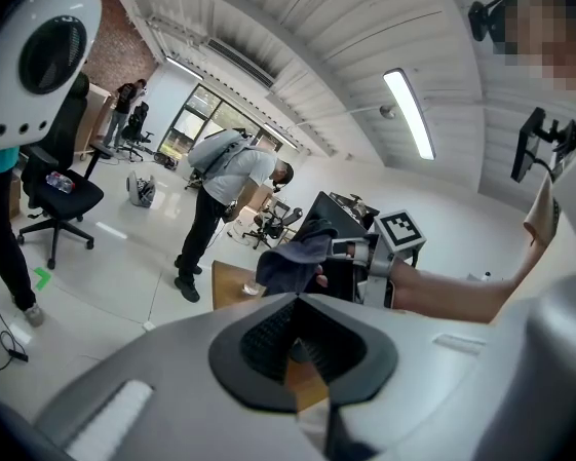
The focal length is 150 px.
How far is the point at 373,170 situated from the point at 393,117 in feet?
5.694

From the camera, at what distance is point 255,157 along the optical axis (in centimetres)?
94.3

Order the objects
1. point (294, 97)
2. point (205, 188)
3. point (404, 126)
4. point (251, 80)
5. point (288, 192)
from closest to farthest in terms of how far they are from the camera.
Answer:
point (205, 188)
point (404, 126)
point (251, 80)
point (294, 97)
point (288, 192)

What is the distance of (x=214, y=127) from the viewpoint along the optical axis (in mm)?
4026

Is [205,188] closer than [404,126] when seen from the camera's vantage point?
Yes

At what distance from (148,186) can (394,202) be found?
369.3cm

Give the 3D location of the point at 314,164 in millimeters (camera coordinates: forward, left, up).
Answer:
(4450, -820, 2015)

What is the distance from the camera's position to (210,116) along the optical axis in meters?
3.822

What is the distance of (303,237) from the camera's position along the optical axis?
0.258 metres

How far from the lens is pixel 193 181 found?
10.802ft

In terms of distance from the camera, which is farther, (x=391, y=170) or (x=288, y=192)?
(x=288, y=192)

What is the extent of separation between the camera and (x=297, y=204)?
4.339m

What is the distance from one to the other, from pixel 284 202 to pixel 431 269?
13.462 ft

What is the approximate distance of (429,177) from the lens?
192.6 centimetres

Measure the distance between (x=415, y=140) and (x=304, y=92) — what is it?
6.994 feet

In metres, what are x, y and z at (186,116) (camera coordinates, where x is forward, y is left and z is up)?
(3.555, 3.171, 3.463)

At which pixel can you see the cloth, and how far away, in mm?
(294, 261), 210 mm

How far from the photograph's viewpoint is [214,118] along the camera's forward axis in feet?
12.772
